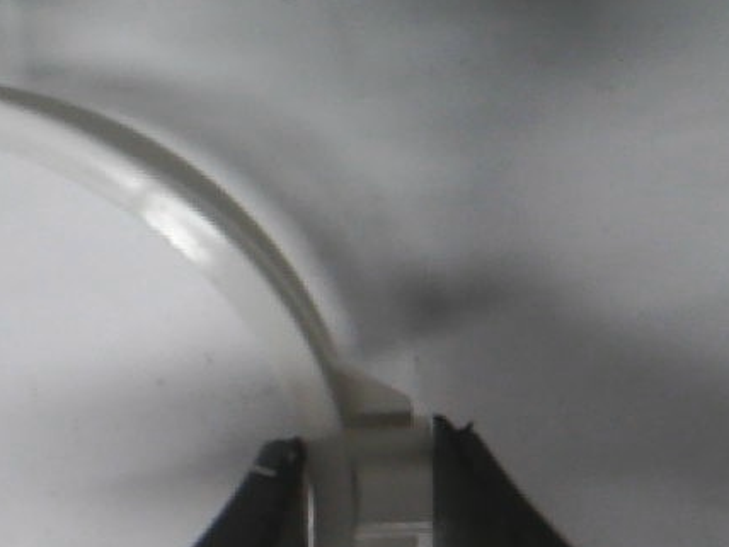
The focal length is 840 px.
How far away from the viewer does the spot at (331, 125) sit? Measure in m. Approx. 0.139 meters
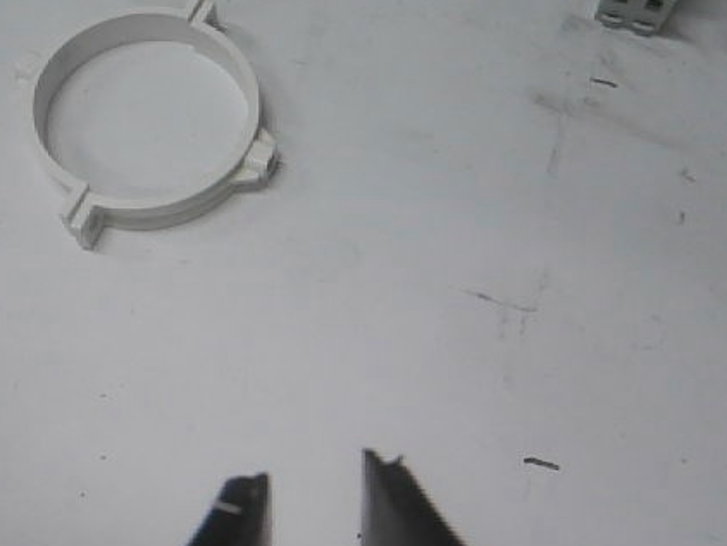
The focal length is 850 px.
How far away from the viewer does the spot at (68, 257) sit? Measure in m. Approx. 0.410 meters
